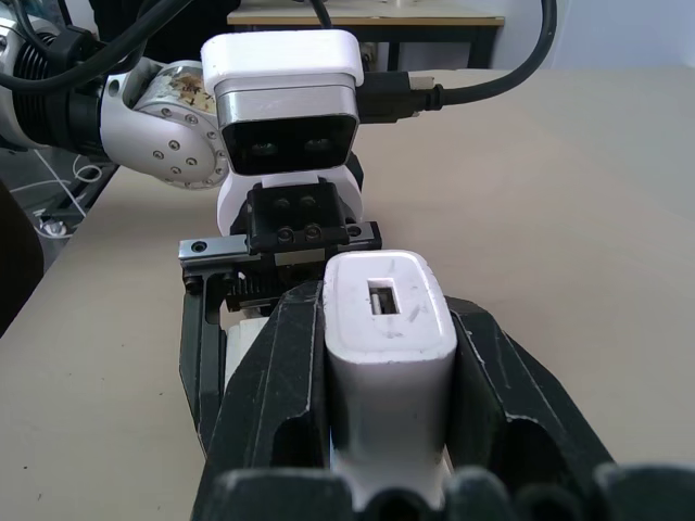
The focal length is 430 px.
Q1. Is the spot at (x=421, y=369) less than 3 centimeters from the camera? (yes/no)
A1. no

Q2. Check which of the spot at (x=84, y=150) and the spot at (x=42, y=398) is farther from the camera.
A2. the spot at (x=84, y=150)

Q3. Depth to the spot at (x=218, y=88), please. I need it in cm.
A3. roughly 12.0 centimeters

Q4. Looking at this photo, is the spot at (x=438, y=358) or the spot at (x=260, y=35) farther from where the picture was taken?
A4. the spot at (x=260, y=35)

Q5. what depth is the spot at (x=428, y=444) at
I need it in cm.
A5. roughly 7.7 centimeters

